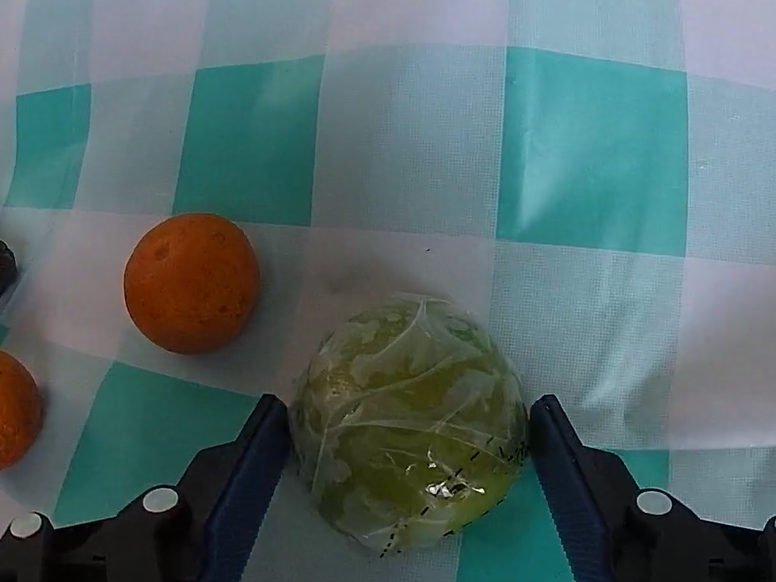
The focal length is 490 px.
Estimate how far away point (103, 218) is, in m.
0.162
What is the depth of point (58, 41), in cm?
15.6
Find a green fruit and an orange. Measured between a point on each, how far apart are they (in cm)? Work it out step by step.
Green fruit: pixel (406, 416), depth ~ 9.6 cm
Orange: pixel (191, 279), depth ~ 11.8 cm
Difference across the image ~ 6.3 cm
Depth difference = 11.8 - 9.6 = 2.2 cm
Distance = sqrt(difference across the image**2 + depth difference**2) = sqrt(6.3**2 + 2.2**2) = 6.7 cm
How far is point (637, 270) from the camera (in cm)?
12.8
